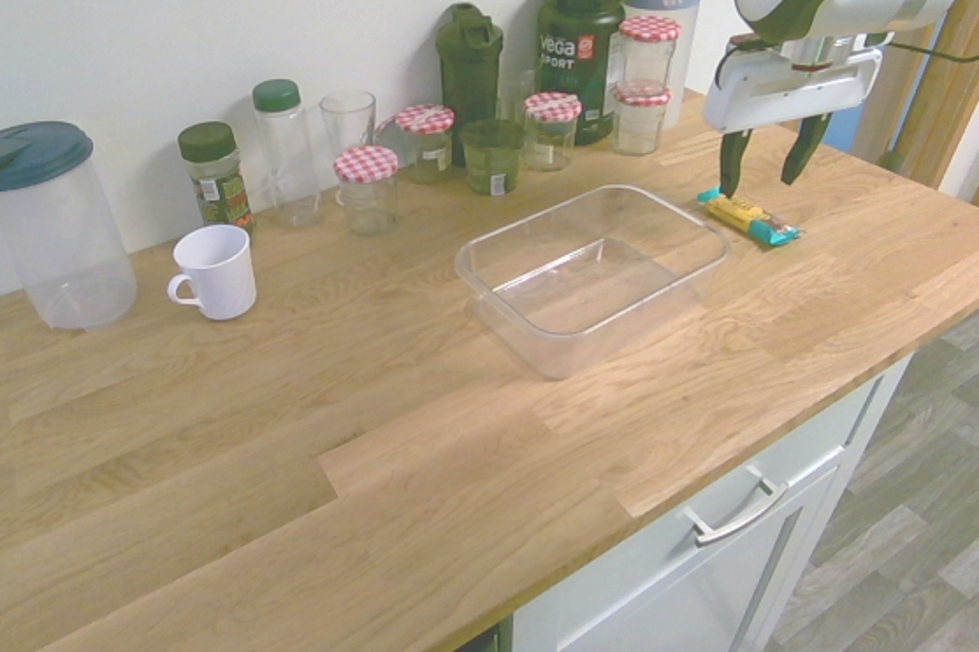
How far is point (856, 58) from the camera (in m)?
0.716
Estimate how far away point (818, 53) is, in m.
0.682
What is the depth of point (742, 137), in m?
0.758
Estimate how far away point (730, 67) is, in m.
0.703
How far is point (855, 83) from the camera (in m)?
0.750
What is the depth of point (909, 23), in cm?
58.3
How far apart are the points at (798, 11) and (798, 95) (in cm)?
21.1
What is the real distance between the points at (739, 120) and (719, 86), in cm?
4.5
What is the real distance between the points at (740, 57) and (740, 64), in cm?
0.8
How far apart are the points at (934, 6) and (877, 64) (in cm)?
18.3
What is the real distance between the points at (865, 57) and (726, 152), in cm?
16.0
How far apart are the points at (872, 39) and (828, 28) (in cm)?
17.1
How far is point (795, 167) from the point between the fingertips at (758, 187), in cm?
4.6
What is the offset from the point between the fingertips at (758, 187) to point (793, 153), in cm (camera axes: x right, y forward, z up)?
3.6, -1.2, 3.8
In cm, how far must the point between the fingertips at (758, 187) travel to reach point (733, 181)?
5.6
